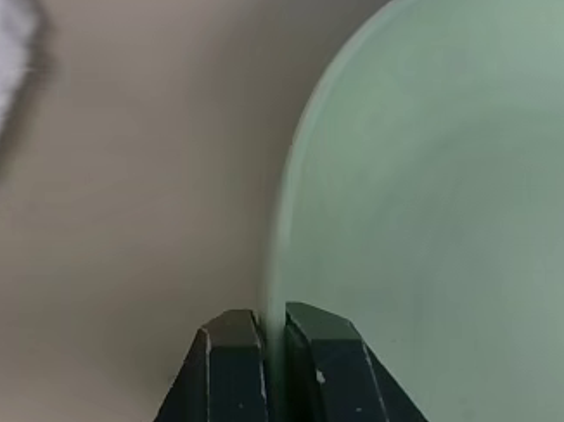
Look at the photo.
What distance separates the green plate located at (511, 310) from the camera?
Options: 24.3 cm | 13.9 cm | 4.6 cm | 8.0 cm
13.9 cm
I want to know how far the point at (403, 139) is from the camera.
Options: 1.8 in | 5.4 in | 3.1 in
5.4 in
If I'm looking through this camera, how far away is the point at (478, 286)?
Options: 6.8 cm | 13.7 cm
13.7 cm
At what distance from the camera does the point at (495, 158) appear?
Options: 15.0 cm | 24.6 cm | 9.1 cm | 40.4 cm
15.0 cm
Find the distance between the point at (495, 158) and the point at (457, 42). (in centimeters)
2.5 cm
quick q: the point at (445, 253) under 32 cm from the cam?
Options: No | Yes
Yes
